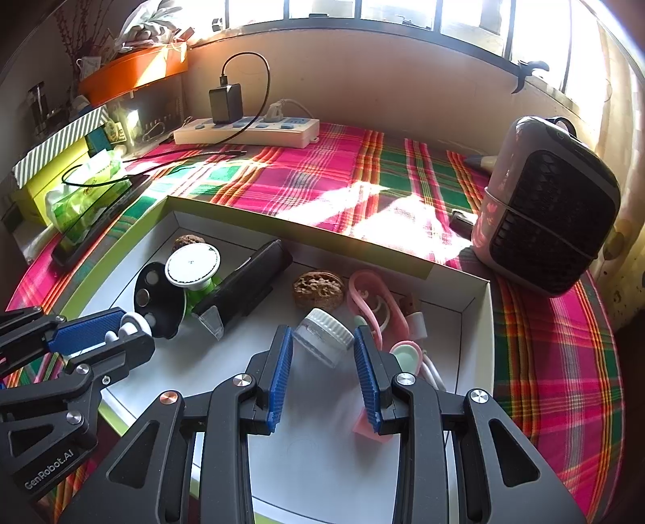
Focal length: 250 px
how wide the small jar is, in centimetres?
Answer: 2.7
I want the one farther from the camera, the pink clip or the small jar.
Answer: pink clip
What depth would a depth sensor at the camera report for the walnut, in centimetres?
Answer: 13.0
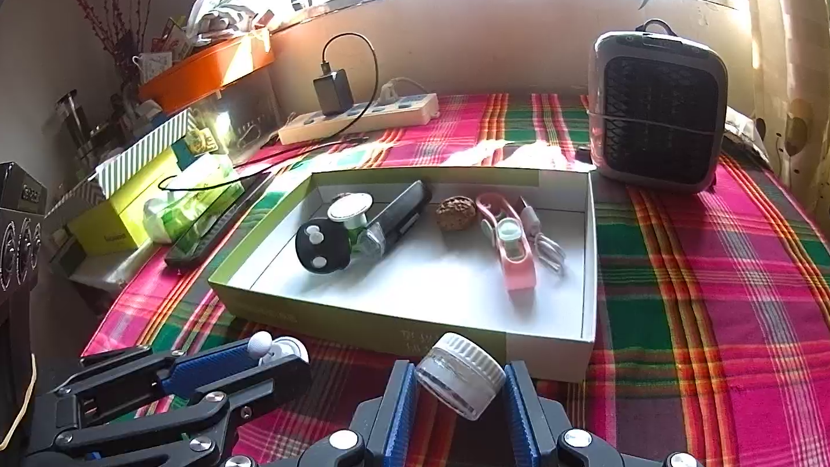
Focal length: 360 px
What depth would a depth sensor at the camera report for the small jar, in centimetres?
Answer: 10.8
